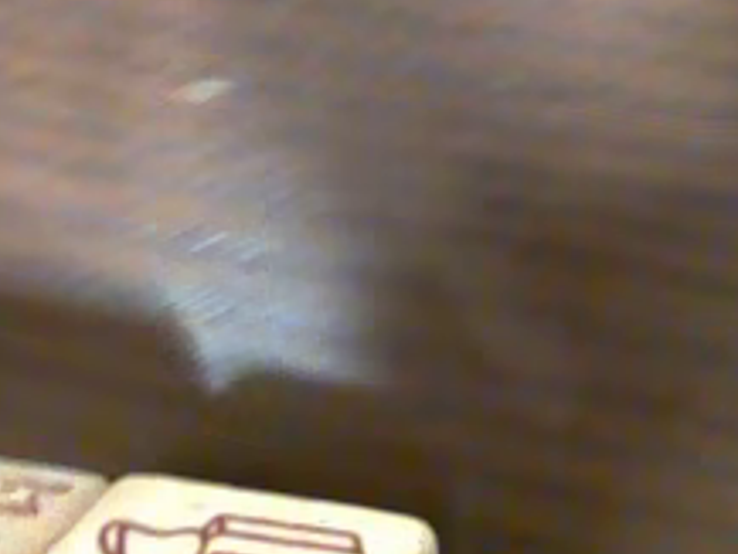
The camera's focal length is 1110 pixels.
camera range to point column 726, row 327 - 9.7 cm
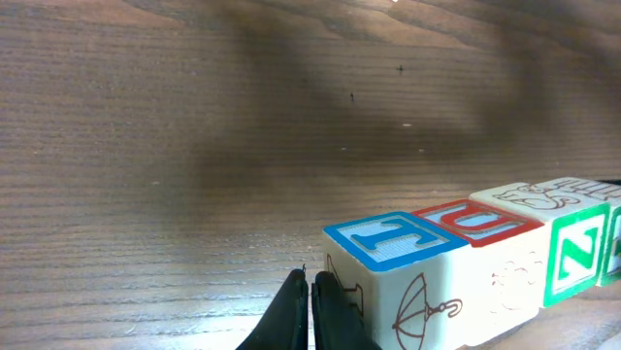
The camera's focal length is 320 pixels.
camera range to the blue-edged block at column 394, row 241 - 8.7 cm
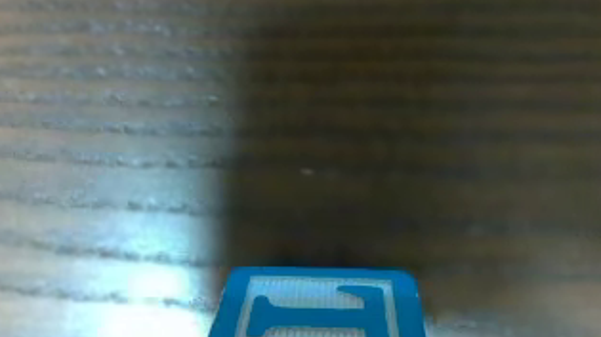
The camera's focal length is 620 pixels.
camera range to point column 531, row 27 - 9.9 cm
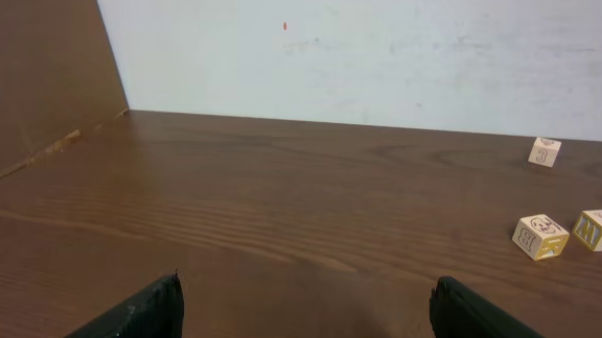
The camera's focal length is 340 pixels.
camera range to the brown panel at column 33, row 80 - 52.0 cm
